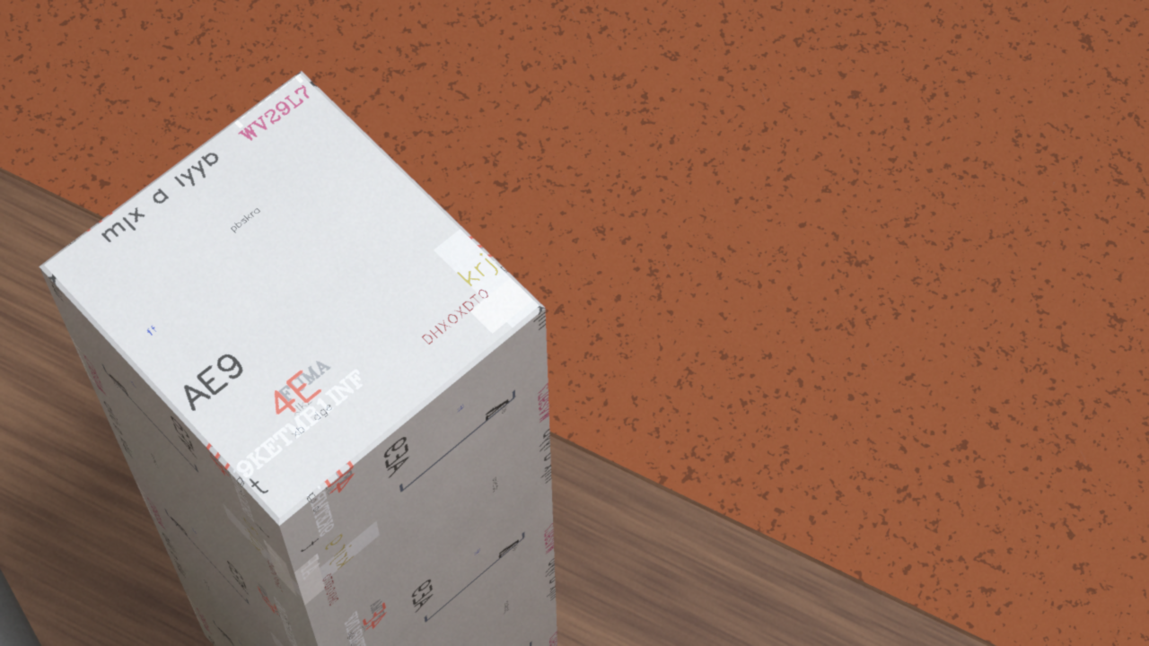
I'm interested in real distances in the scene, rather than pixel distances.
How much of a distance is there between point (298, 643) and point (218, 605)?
0.232 feet

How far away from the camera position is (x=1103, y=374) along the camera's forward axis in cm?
163.2

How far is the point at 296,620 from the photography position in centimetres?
47.0

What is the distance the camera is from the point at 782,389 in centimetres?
162.8

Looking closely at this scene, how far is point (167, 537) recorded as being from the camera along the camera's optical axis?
1.799 feet

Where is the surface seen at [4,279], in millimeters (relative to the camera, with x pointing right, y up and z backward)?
(-164, 13, -671)

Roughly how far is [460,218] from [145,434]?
1.23 metres

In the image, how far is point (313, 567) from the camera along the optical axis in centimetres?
43.7

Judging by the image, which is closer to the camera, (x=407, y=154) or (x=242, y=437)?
(x=242, y=437)

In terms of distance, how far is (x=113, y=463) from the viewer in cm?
64.6

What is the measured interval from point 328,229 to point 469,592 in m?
0.11

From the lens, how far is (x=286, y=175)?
0.44m

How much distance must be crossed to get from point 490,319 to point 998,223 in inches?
51.21

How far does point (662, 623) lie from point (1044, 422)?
1.04 metres

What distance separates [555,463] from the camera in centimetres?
64.5

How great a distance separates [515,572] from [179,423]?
0.423ft

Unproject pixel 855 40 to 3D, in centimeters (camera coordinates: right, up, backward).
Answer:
(21.2, 21.3, -175.7)

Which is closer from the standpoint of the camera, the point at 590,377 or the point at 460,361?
the point at 460,361

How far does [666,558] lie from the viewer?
2.074 feet

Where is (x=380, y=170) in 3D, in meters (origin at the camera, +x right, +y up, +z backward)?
(-0.037, 0.029, -0.442)

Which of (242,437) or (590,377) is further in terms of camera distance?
(590,377)
